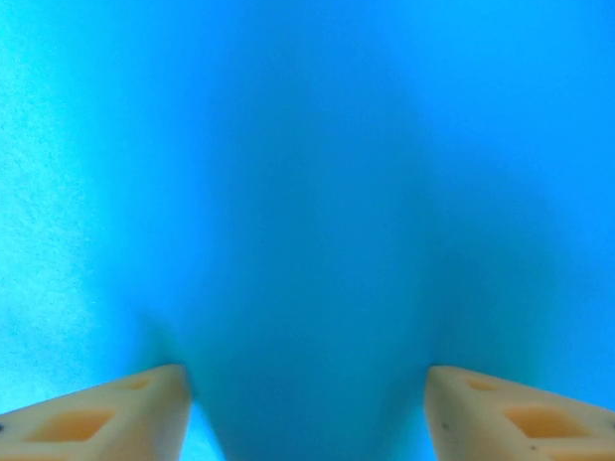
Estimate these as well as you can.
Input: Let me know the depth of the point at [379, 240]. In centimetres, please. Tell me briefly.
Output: The camera is separated from the point at [379, 240] by 7.6 centimetres.
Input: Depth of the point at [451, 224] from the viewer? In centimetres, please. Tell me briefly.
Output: Seen from the camera, the point at [451, 224] lies at a depth of 7.5 centimetres.
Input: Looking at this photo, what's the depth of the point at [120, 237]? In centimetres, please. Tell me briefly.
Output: The distance between the lens and the point at [120, 237] is 7.7 centimetres.
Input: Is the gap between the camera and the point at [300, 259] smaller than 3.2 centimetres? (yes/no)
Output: no
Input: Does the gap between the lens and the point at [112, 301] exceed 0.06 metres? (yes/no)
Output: yes
